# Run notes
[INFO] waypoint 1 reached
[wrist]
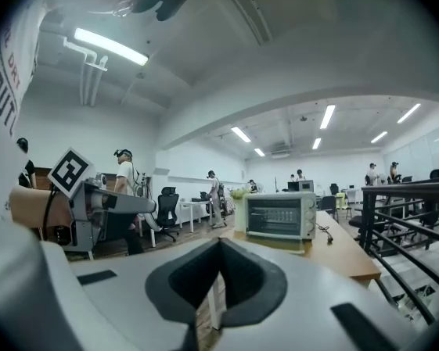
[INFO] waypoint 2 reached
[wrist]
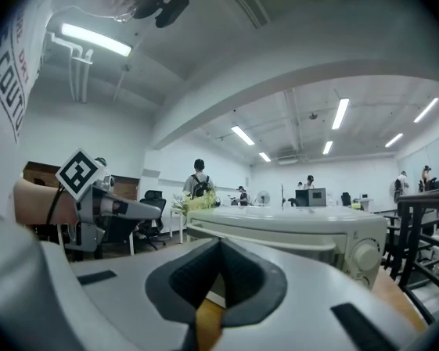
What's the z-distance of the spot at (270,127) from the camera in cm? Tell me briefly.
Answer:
The spot at (270,127) sits about 330 centimeters away.
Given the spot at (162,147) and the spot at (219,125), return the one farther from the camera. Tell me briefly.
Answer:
It's the spot at (219,125).
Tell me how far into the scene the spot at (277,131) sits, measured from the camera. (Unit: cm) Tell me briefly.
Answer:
Roughly 348 centimeters from the viewpoint.
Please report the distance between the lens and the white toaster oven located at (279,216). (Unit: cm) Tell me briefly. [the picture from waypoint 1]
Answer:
The depth is 57 centimeters.
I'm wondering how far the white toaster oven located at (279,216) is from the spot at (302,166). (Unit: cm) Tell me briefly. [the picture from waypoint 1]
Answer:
The distance is about 544 centimeters.
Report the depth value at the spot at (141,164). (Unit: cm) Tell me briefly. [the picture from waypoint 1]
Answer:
The camera is 224 centimeters from the spot at (141,164).
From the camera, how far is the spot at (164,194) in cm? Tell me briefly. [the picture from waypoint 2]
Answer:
257 centimeters.
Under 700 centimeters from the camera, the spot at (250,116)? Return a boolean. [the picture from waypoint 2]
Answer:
True
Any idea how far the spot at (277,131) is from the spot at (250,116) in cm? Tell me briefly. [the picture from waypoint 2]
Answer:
Best guess: 122 centimeters.
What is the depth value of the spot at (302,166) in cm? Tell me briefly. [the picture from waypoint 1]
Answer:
Somewhere near 472 centimeters.
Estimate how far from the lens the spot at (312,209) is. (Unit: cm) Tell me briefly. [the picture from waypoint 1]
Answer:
Depth: 45 centimeters.
